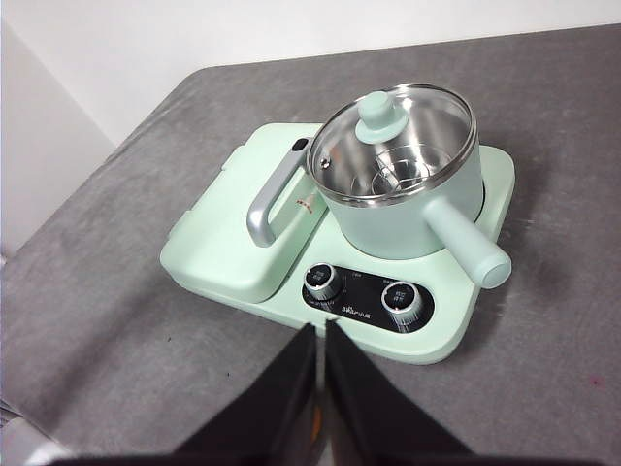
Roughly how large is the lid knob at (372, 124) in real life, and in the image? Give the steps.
True size ≈ 4.3 cm
Opposite edges: (360, 139), (393, 101)
Apparent size = √((393 − 360)² + (139 − 101)²) = 50 px
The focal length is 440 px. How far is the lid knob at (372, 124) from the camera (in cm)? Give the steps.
Depth = focal length × true size ÷ apparent size = 440 × 4.3 ÷ 50 = 37.8 cm
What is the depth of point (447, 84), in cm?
67.3
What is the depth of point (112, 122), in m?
1.508
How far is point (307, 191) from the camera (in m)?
0.485
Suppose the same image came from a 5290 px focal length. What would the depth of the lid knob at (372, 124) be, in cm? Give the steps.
Depth = focal length × true size ÷ apparent size = 5290 × 4.3 ÷ 50 = 454.9 cm
